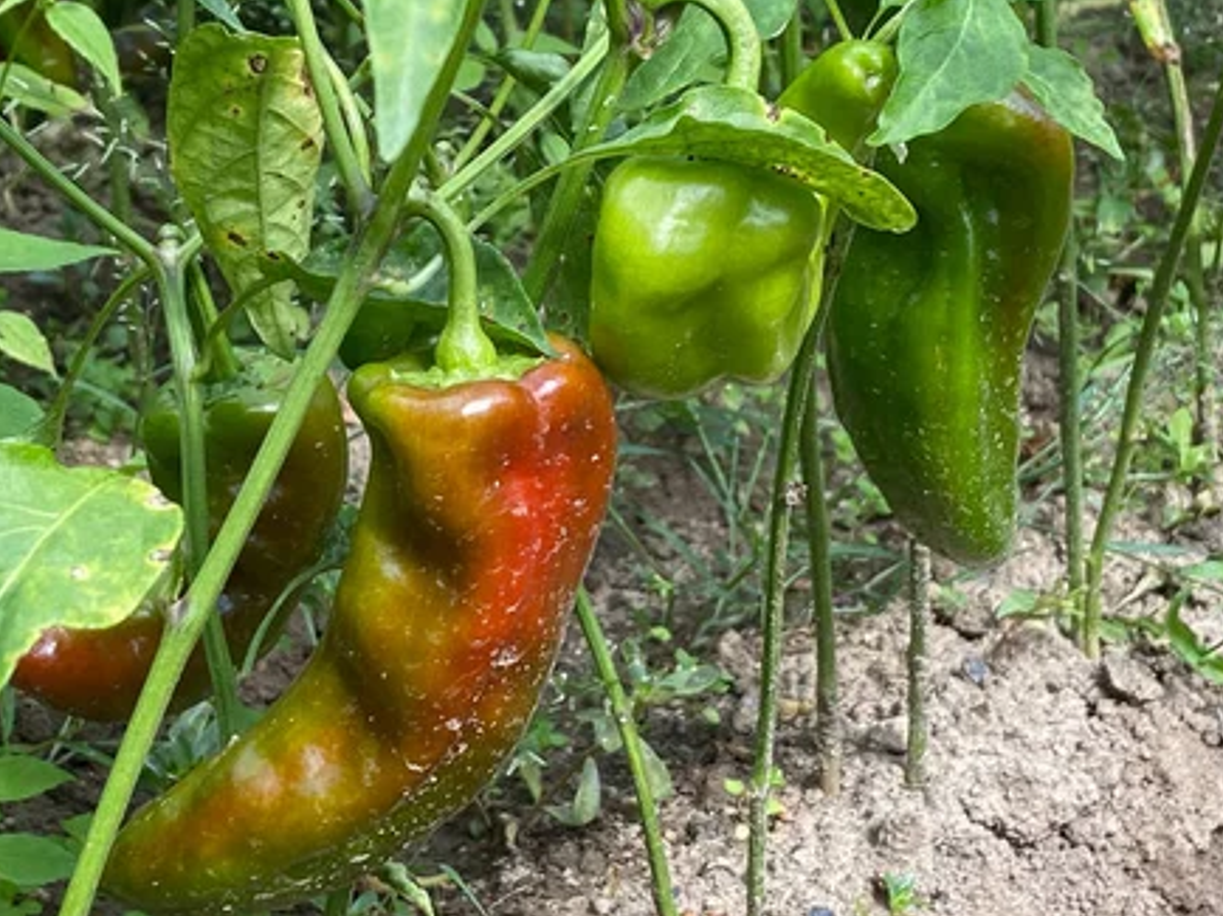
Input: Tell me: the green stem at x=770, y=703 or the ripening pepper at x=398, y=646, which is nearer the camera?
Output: The ripening pepper is nearer the lens.
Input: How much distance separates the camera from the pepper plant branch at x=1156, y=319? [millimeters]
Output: It's about 921 millimetres away.
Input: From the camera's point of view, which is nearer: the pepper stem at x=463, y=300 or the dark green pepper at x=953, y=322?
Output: The pepper stem is nearer the lens.
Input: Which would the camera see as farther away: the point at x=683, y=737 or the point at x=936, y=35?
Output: The point at x=683, y=737 is more distant.
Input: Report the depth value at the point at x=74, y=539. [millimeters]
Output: I'd say 564 millimetres.
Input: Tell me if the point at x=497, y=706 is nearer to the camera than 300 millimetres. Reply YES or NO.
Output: NO
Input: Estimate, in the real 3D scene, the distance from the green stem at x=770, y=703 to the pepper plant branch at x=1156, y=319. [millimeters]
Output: approx 202 millimetres
